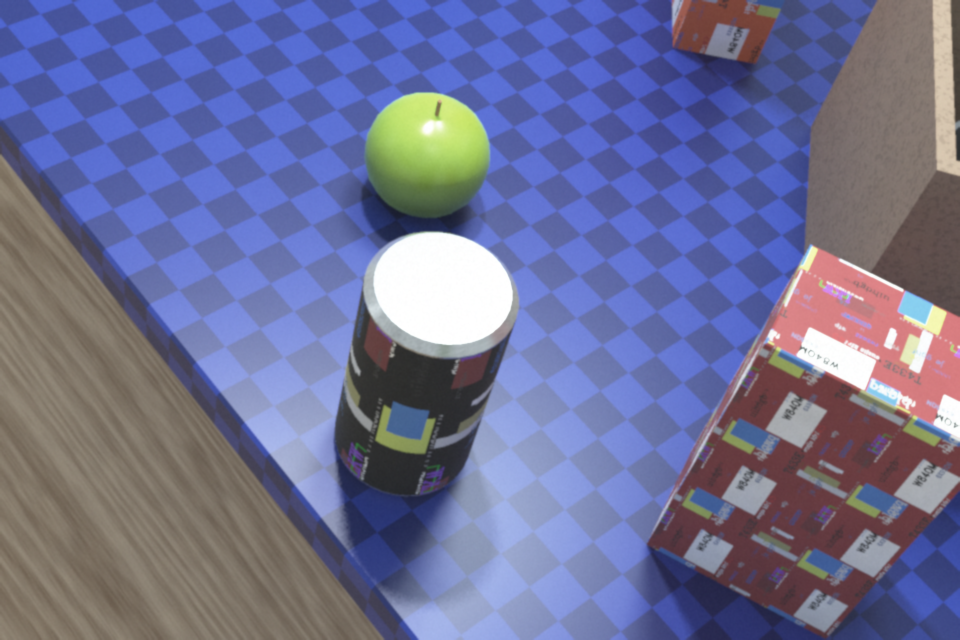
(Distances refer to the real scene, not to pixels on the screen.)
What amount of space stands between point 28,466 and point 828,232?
0.893 metres

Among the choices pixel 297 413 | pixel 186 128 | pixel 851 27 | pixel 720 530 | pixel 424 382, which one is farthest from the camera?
pixel 851 27

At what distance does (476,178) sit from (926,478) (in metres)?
0.291

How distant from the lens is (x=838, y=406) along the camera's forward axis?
0.563 m

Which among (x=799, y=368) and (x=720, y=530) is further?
(x=720, y=530)

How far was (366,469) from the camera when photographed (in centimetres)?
66.5

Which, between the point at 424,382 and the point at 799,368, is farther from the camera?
the point at 424,382

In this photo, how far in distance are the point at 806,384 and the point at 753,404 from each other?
0.029 meters

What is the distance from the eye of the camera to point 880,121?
2.418ft

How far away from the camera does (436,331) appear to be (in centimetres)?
58.7

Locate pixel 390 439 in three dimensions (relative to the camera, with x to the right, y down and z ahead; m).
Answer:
(-0.040, 0.053, 0.638)

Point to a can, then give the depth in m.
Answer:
(423, 361), 0.588 m

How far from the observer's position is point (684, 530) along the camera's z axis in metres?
0.666

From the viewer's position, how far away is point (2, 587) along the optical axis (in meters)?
1.315

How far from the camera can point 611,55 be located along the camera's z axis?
891 mm

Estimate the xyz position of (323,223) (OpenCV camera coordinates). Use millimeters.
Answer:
(-83, -51, 769)

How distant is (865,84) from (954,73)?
0.244ft

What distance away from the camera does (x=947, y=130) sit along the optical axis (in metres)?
0.646
